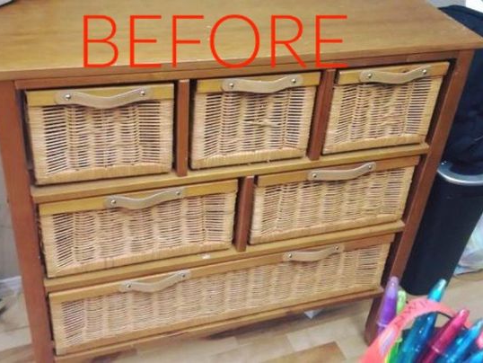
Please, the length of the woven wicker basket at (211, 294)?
About 0.80 metres.
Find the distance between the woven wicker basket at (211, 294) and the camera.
About 2.09 metres.
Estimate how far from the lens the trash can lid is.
I'd estimate 2.29 metres.
